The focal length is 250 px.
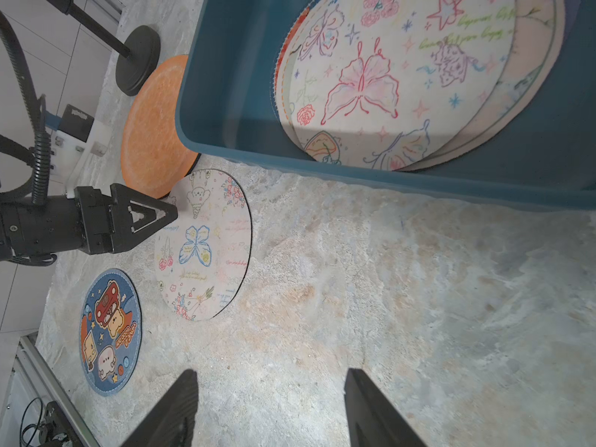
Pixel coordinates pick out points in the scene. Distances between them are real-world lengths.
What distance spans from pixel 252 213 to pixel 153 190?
0.194 meters

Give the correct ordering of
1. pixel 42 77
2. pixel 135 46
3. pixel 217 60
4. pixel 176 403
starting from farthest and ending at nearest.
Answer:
pixel 42 77 → pixel 135 46 → pixel 217 60 → pixel 176 403

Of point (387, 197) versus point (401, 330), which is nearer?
point (401, 330)

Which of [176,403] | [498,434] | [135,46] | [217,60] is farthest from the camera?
[135,46]

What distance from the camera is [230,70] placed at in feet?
1.003

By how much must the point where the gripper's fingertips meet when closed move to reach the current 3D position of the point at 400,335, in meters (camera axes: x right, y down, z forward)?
(0.091, 0.030, 0.116)

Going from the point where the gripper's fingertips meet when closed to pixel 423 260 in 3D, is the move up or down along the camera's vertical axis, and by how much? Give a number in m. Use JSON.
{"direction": "up", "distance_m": 0.027}

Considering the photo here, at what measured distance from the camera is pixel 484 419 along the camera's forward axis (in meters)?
0.180

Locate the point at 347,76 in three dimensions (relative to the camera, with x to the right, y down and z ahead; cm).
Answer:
(4.3, -12.4, 24.0)

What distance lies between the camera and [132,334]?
34.7 centimetres

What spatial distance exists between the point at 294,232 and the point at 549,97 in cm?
20.7

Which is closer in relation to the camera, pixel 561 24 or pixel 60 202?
pixel 561 24

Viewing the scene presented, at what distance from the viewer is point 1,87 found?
434 mm

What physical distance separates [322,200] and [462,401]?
0.591ft

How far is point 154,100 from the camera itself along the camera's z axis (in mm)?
406

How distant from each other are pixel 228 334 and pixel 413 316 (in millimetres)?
192

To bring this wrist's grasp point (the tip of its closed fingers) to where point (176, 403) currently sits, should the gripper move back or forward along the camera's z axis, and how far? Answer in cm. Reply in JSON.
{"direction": "back", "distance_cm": 2.6}

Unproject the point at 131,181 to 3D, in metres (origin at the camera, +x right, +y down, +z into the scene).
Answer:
(-0.286, -0.067, 0.402)

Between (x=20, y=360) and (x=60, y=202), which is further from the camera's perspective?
(x=20, y=360)

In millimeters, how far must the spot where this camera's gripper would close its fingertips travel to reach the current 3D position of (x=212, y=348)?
228

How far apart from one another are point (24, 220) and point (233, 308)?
221 mm

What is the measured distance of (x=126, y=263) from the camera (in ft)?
1.261

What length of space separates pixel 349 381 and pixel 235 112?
30.3cm

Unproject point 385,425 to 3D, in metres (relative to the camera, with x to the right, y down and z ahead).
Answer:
(0.022, 0.048, 0.065)

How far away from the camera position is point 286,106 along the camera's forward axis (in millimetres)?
275

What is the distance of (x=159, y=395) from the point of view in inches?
12.10

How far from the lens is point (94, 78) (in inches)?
21.73
